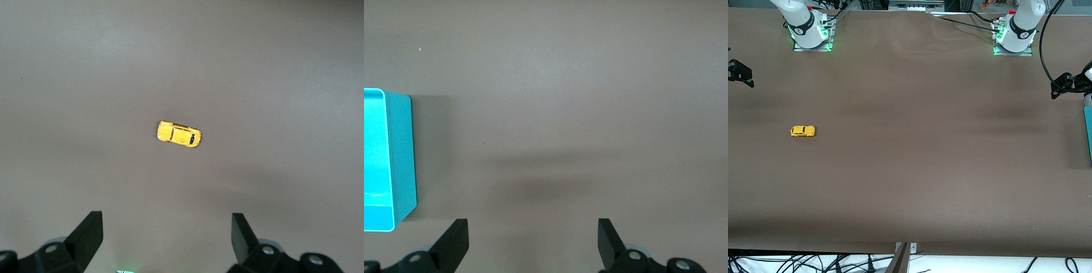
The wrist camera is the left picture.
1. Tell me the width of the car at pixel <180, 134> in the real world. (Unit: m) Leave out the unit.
0.042
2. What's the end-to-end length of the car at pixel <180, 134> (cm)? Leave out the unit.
10.8
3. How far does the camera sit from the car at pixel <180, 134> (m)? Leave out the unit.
0.517
